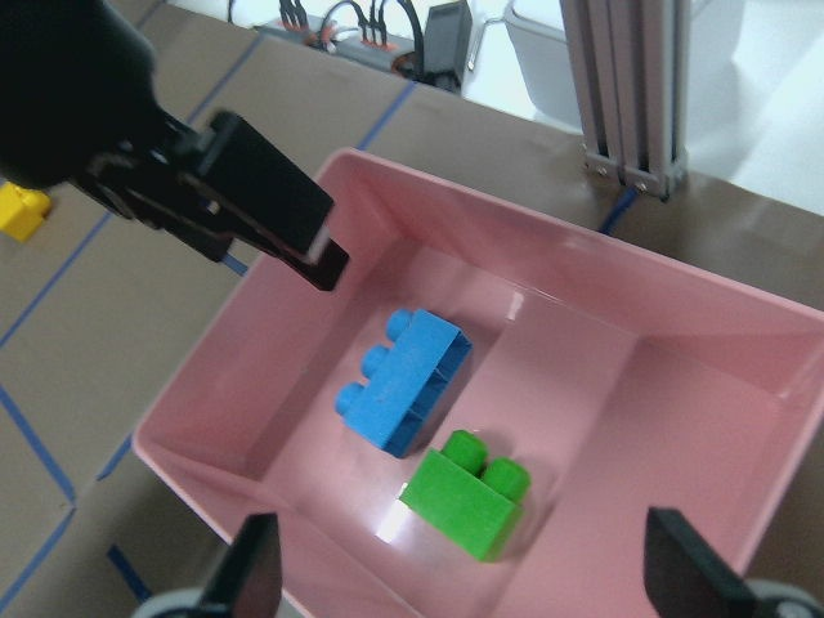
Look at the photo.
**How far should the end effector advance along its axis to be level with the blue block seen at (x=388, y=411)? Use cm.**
about 23.5 cm

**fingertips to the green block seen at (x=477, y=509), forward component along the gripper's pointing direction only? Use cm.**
about 18.8 cm

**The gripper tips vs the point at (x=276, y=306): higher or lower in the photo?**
lower

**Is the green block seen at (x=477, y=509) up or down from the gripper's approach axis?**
down

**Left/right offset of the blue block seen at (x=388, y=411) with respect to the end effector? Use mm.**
left: 31 mm

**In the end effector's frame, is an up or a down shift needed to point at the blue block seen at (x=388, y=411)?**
down

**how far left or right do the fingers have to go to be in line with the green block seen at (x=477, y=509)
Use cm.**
right: 2.4 cm

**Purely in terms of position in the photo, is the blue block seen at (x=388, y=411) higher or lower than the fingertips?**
higher

